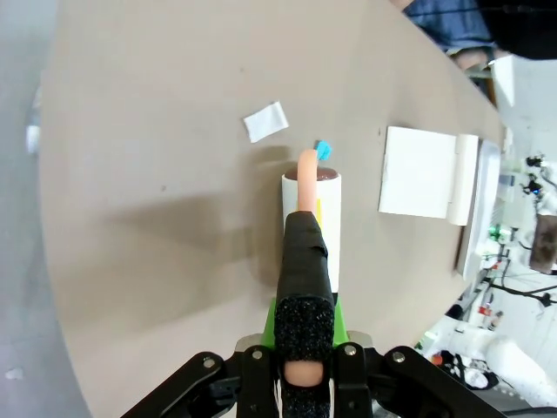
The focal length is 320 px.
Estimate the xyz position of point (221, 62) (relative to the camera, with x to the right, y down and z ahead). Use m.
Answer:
(-0.038, -0.102, 0.193)

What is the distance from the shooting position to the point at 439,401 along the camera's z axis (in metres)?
0.071

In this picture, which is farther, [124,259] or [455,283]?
[455,283]

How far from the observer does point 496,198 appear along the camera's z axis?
76.63 inches

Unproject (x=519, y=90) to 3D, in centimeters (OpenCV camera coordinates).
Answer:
(273.4, -140.7, 264.3)

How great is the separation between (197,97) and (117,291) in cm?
13.3

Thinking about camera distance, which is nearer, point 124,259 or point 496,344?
point 124,259

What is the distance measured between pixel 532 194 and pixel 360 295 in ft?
6.516

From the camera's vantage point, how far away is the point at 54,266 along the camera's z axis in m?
0.147

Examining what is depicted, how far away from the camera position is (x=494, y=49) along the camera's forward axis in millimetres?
588

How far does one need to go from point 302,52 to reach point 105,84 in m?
0.159

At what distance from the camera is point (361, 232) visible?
34.9 centimetres

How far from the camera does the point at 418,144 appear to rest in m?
0.339

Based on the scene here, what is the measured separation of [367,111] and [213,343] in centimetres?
27.0

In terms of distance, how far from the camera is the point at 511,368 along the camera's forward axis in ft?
2.305

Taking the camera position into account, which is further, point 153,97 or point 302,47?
point 302,47

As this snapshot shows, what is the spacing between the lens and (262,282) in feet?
0.849

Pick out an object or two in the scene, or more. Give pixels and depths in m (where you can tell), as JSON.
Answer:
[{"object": "blue scrap", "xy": [324, 150]}, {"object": "drum", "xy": [327, 222]}, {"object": "pale scrap", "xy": [265, 122], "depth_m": 0.228}]
